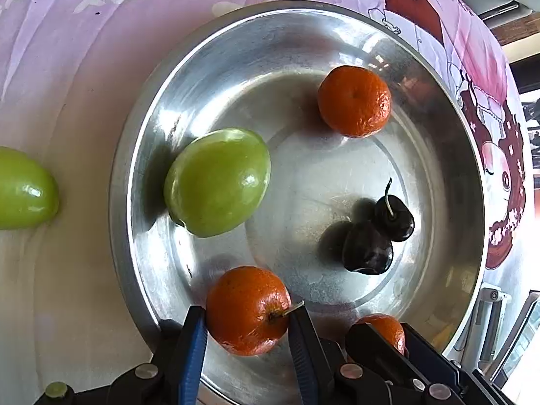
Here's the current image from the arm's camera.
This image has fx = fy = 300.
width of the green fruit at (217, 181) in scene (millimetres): 38
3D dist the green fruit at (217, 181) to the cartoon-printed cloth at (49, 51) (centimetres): 12
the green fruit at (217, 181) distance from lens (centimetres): 11
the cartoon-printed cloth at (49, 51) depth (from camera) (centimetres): 11
